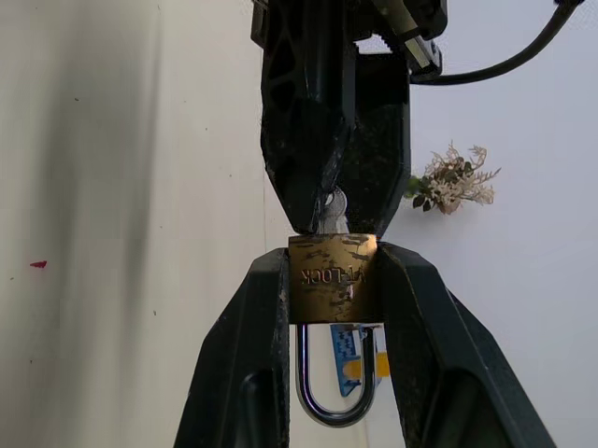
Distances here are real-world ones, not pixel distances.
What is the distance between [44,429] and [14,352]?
0.103ft

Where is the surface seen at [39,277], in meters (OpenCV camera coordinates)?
(-0.101, 0.021, 0.144)

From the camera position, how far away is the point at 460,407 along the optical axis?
0.199ft

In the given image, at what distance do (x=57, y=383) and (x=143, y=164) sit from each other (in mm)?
123

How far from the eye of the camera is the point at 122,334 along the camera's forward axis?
7.01 inches

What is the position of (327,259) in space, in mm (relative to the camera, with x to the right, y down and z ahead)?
(8, 9, 95)

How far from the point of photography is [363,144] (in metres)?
0.13

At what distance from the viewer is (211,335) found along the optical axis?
6.8 centimetres

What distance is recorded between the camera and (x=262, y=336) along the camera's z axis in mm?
65

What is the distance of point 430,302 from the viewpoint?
0.223 ft

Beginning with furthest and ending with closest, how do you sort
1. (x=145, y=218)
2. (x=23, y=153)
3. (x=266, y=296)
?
(x=145, y=218)
(x=23, y=153)
(x=266, y=296)

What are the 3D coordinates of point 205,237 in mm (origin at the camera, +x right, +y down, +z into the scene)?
(-64, 10, 265)

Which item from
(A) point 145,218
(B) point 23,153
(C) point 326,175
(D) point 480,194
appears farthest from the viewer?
(D) point 480,194

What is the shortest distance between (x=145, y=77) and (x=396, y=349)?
0.23 metres

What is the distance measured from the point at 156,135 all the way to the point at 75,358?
0.14 m

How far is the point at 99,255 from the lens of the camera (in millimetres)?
175

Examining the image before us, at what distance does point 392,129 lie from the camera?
124 mm

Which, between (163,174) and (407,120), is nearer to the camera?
(407,120)

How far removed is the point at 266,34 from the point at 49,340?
0.14 meters

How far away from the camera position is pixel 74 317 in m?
0.15

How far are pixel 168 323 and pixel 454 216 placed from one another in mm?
634

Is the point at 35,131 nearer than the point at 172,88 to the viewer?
Yes

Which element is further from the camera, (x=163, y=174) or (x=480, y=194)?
(x=480, y=194)
